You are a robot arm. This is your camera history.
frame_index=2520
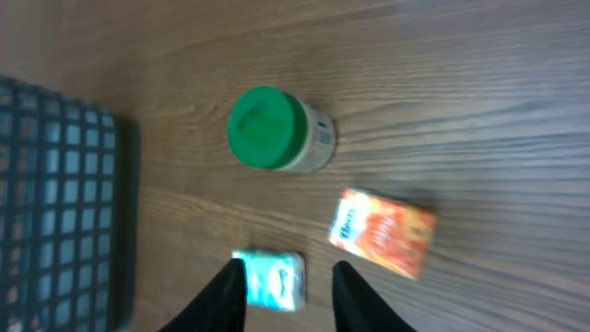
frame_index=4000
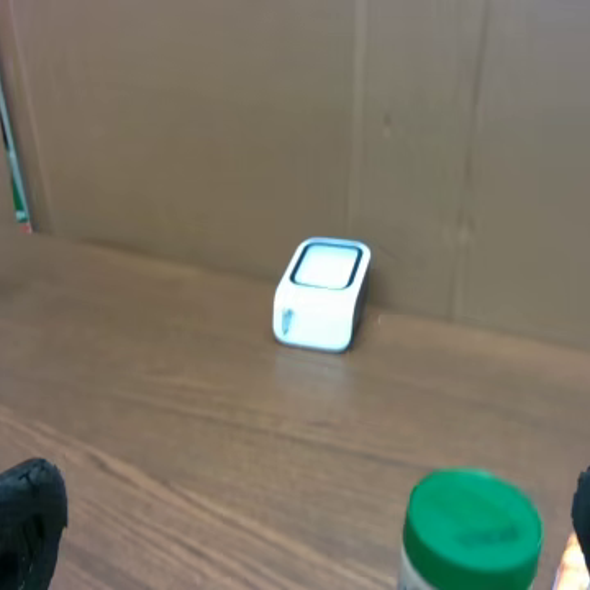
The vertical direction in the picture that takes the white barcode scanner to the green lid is down.
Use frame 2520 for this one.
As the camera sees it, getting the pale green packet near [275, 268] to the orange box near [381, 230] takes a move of 88 millimeters right, 47 millimeters up and 49 millimeters back.
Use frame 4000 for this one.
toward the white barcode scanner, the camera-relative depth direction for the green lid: farther
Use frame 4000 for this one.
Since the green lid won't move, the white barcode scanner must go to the right in the image to meet it.
